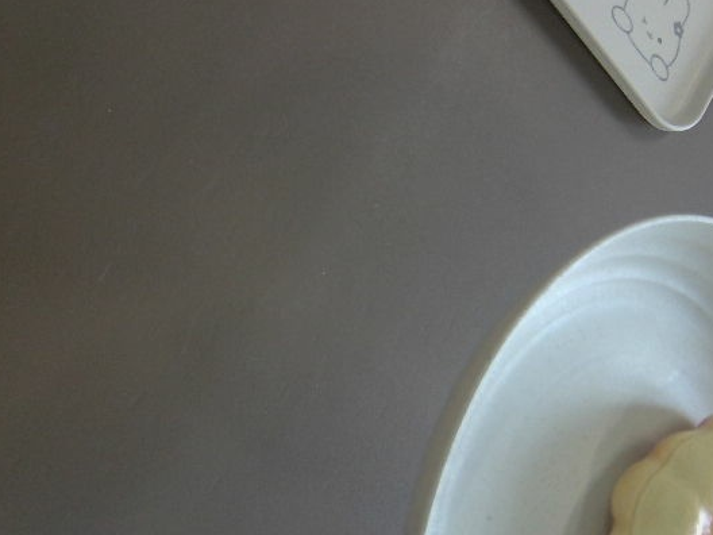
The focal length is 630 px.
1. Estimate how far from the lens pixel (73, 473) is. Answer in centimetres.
24.6 centimetres
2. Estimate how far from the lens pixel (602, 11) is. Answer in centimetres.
38.1 centimetres
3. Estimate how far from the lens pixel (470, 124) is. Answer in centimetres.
33.5 centimetres
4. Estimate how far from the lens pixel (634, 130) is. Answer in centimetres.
39.2 centimetres
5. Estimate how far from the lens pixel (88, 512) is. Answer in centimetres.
24.8 centimetres
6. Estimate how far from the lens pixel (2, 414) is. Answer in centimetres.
23.5 centimetres
